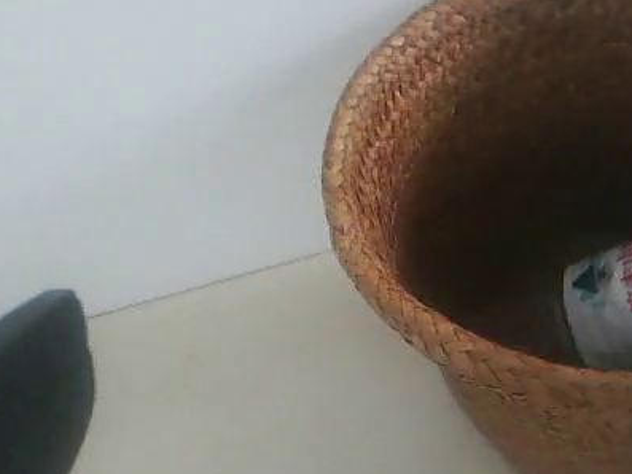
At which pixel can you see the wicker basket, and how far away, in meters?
(503, 126), 0.498 meters

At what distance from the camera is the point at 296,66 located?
0.480m

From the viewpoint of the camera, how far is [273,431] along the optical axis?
56.3 centimetres

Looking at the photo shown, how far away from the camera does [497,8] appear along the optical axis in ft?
1.443

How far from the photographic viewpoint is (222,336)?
0.617 meters

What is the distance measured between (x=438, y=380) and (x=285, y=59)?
0.808 ft

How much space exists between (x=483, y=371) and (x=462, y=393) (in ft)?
0.535

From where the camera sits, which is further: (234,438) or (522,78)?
(234,438)

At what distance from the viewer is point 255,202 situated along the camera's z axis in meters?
0.576

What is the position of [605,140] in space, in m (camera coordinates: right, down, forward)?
(0.195, -0.064, 0.514)

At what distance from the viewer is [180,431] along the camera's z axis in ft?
1.902

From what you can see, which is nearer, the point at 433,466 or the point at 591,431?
the point at 591,431

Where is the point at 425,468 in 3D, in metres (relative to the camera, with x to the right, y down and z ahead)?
(0.072, 0.148, 0.523)

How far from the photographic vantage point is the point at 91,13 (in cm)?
43.3

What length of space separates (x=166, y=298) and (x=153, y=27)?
266 mm

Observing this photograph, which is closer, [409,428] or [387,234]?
[387,234]

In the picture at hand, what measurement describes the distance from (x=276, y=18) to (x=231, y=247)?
0.217m

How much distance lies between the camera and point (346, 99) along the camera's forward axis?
1.322ft
